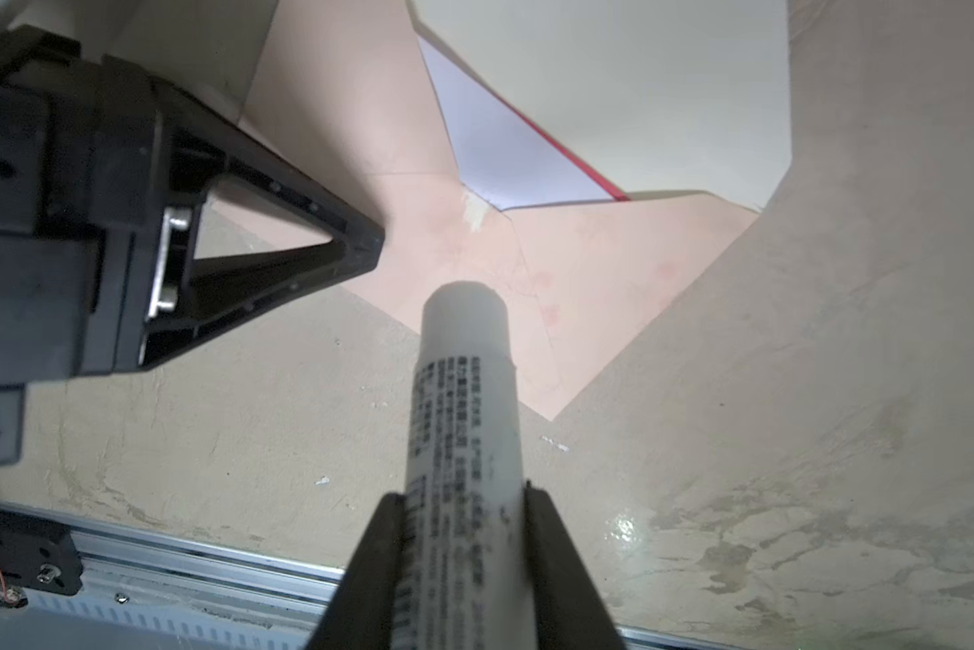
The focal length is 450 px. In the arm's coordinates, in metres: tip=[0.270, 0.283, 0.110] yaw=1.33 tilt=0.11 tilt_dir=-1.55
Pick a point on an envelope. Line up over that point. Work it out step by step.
Envelope: pixel (585, 268)
Spot straight below the gripper: (484, 287)
Offset right in the picture ~ 0.037 m
Offset up in the picture ~ 0.009 m
Picture right, in the arm's axes = (cos(yaw), sin(yaw)) = (cos(1.33), sin(1.33)) = (0.238, 0.971)
Picture up, in the arm's axes = (-sin(yaw), cos(yaw)) = (-0.971, 0.238)
Move = offset right * picture right + offset up * picture up = 0.037 * (0.238, 0.971) + 0.009 * (-0.971, 0.238) = (0.000, 0.038) m
Target = tip + move = (0.270, 0.283) + (0.000, 0.038) = (0.270, 0.321) m
Length of the move = sqrt(0.000**2 + 0.038**2) = 0.038 m
Lined up to begin with (within 0.02 m)? 0.038 >= 0.02, so no
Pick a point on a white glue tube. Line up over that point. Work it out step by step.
White glue tube: pixel (464, 591)
Spot straight below the gripper: (484, 287)
Offset right in the picture ~ 0.004 m
Offset up in the picture ~ 0.017 m (measured parallel to the ground, though from here the point appears below the landing spot)
Picture right, in the arm's axes = (cos(yaw), sin(yaw)) = (cos(1.33), sin(1.33)) = (0.238, 0.971)
Picture up, in the arm's axes = (-sin(yaw), cos(yaw)) = (-0.971, 0.238)
Move = offset right * picture right + offset up * picture up = 0.004 * (0.238, 0.971) + 0.017 * (-0.971, 0.238) = (-0.016, 0.008) m
Target = tip + move = (0.270, 0.283) + (-0.016, 0.008) = (0.254, 0.291) m
Length of the move = sqrt((-0.016)**2 + 0.008**2) = 0.018 m
Lined up to begin with (within 0.02 m)? 0.018 < 0.02, so yes
